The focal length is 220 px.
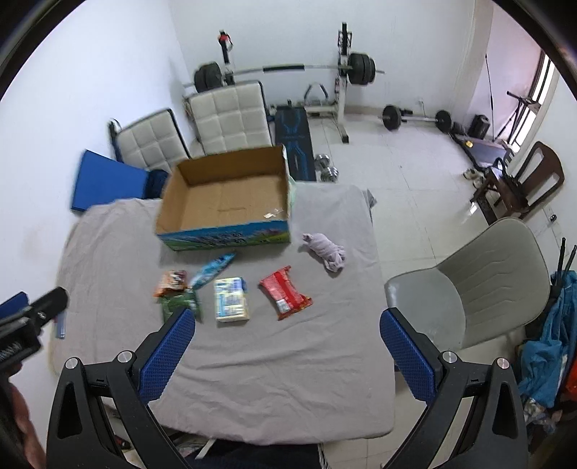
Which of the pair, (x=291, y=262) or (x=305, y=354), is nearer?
(x=305, y=354)

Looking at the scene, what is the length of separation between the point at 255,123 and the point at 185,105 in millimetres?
1194

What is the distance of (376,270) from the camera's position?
0.523 meters

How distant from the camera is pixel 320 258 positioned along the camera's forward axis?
544mm

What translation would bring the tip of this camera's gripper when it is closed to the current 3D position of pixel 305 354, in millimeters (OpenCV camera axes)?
(38, 199, 308)

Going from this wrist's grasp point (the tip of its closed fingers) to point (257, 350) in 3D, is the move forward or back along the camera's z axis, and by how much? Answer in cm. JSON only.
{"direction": "forward", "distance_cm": 31.6}

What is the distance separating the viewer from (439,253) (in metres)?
1.277

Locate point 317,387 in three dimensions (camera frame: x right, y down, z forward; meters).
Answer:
(0.064, 0.302, 0.398)

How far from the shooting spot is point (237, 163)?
61.5 centimetres

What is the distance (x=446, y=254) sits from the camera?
1.271 m

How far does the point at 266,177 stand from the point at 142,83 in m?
1.341

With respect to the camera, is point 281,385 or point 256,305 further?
point 256,305

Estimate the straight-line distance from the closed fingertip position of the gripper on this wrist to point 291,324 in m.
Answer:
0.370

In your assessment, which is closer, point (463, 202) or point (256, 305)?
point (256, 305)

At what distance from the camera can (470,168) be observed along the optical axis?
5.503 ft

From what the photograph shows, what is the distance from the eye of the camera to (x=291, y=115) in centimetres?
174.7

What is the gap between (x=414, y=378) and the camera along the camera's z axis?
2.85 inches

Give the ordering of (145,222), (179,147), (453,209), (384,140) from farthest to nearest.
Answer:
(384,140), (453,209), (179,147), (145,222)

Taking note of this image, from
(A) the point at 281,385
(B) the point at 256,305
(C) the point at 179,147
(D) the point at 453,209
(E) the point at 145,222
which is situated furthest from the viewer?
(D) the point at 453,209

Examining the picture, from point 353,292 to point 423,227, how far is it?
4.009 feet

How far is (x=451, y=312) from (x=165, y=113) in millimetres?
1601

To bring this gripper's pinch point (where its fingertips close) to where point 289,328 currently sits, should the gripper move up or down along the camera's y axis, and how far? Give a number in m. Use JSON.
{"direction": "down", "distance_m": 0.149}

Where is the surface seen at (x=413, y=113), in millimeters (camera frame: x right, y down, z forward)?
(1489, -1537, 1977)

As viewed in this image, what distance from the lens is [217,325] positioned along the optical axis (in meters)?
0.474

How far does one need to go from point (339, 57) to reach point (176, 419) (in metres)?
2.316

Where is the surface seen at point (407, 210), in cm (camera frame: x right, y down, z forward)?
(87.9, -24.9, 145.4)

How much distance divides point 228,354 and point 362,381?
30.2cm
